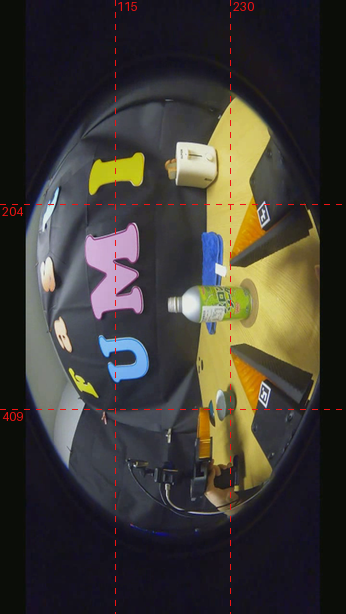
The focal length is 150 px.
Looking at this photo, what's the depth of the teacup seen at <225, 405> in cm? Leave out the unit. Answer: 26.9
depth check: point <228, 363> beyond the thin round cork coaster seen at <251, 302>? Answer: yes
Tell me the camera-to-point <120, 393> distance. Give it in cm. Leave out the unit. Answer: 65.8
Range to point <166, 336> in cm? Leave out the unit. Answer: 68.8
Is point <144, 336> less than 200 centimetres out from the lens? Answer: yes
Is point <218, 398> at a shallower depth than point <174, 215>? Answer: yes
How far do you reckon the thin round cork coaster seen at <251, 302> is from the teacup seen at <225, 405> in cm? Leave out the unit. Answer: 24.6
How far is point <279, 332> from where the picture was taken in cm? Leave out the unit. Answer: 16.7
